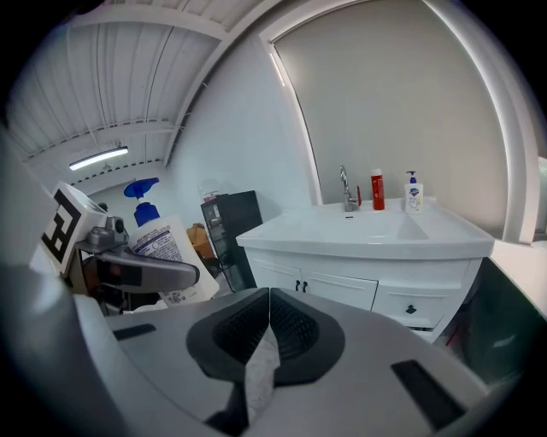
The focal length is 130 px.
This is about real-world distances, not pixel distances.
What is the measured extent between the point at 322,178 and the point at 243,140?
0.808 meters

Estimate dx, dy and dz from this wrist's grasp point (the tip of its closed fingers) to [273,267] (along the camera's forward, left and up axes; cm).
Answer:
(50.0, -0.9, -17.3)

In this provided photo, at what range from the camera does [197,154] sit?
5.524 feet

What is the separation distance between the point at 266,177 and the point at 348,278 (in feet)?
3.081

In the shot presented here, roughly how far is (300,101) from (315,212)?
2.918ft

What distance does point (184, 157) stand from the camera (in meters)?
2.052

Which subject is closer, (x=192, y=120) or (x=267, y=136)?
(x=267, y=136)

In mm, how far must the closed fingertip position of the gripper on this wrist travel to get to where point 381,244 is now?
360

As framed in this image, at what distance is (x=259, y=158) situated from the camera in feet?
3.423

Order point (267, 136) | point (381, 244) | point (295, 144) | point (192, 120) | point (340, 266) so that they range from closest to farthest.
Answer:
point (381, 244)
point (340, 266)
point (295, 144)
point (267, 136)
point (192, 120)

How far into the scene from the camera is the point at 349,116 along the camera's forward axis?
64.7cm

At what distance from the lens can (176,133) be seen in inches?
74.73

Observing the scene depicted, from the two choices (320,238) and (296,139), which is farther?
(296,139)

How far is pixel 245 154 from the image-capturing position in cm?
112.2

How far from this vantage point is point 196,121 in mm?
1500

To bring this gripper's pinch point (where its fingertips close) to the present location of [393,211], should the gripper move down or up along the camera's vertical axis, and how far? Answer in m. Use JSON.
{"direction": "up", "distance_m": 0.103}

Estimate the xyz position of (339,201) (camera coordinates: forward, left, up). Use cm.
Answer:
(89.2, -49.2, 14.3)

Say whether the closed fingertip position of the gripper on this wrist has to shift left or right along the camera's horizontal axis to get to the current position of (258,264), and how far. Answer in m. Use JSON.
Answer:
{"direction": "left", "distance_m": 0.073}

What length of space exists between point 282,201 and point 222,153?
3.056 feet

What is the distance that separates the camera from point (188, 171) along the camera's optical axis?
6.781 feet

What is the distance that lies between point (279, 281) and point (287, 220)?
352mm

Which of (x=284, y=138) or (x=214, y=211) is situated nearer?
(x=284, y=138)

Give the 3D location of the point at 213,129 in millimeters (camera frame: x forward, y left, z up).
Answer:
(1301, 734, 1123)

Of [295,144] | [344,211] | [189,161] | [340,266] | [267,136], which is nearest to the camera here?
[340,266]

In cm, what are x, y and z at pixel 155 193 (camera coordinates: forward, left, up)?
(277.8, 324.4, 76.4)

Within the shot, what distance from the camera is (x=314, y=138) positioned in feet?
2.787

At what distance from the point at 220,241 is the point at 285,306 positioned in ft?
3.741
